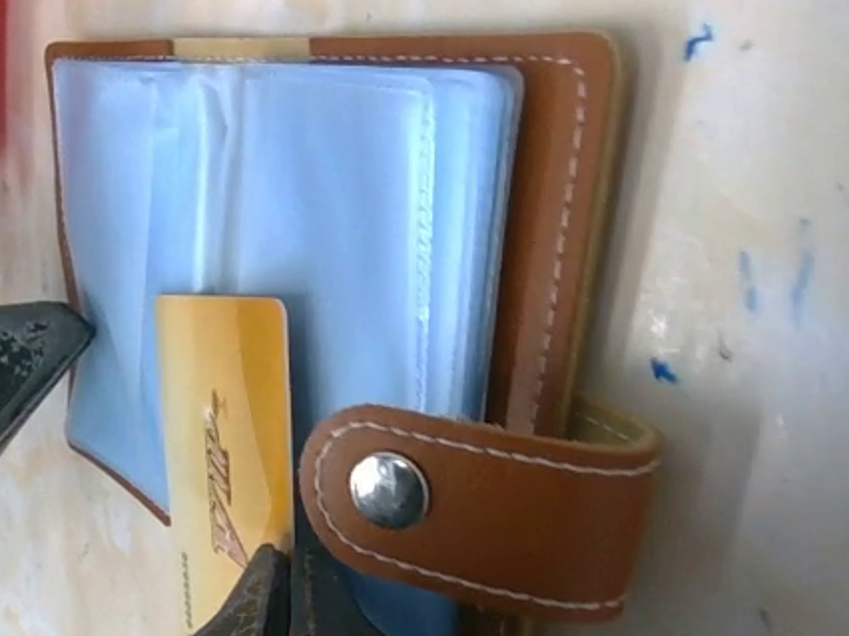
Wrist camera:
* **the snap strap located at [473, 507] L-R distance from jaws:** Right 2.1 centimeters.
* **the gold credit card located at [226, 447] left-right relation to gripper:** Left.
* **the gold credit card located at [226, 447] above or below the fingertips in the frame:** Above.
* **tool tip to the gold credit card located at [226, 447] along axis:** 2.2 centimeters.
